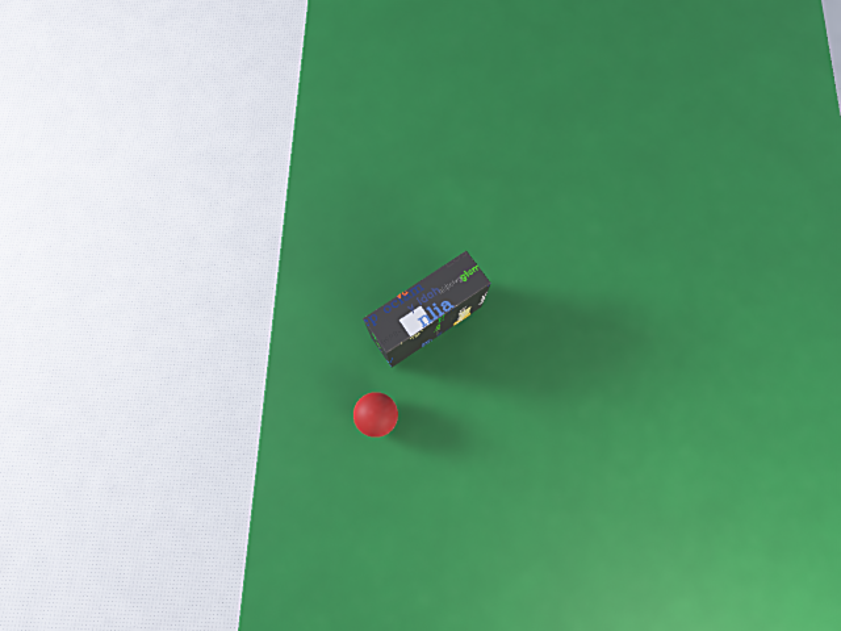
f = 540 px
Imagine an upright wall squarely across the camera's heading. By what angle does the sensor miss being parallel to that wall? 76 deg.
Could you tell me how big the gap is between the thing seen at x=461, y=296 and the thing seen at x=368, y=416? 2.8 cm.
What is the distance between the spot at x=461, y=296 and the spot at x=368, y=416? 13.8 cm.
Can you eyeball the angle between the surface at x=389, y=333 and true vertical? 90 deg.
